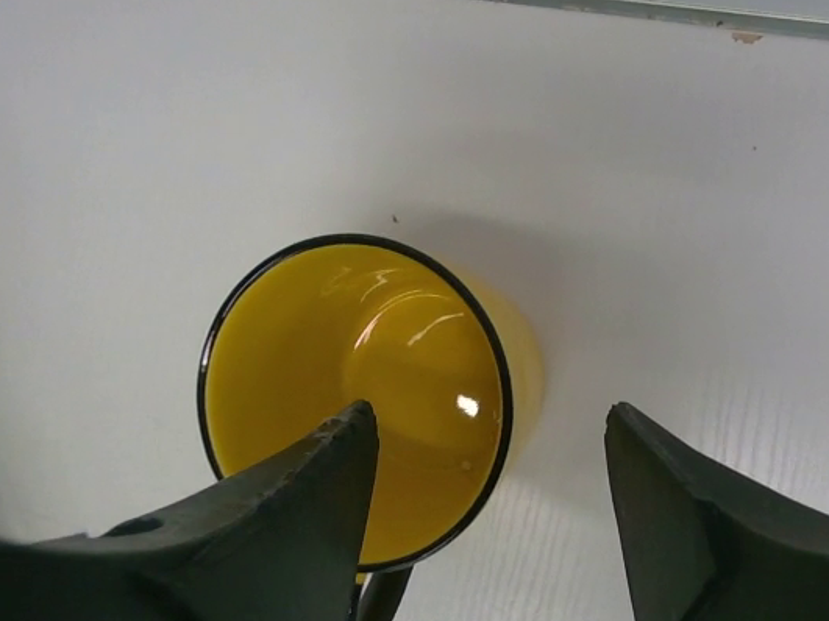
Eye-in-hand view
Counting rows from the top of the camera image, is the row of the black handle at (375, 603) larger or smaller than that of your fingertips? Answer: Larger
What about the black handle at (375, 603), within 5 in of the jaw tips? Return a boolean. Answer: True
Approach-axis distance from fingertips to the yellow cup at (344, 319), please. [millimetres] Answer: 63 mm
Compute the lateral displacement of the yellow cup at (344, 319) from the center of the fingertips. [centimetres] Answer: 5.3 cm left
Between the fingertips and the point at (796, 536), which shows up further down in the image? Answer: The point at (796, 536)
